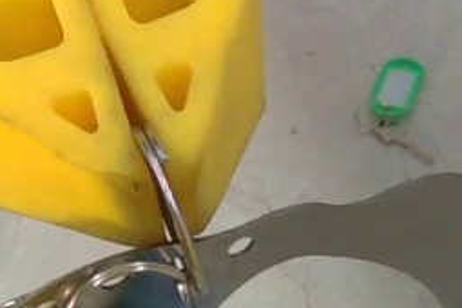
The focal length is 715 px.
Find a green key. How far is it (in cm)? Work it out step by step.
Location: (396, 91)
Edge pixels: (374, 84), (417, 102)
Size in the image = √((417 − 374)² + (102 − 84)²) = 47 px
Physical size ≈ 2.4 cm
Depth = focal length × physical size / size in the image = 715 × 2.4 / 47 = 36.5 cm
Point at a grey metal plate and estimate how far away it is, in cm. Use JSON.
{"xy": [434, 254], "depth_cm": 31.2}
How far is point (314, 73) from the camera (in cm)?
40.4
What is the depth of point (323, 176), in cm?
35.3
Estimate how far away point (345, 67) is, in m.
0.401
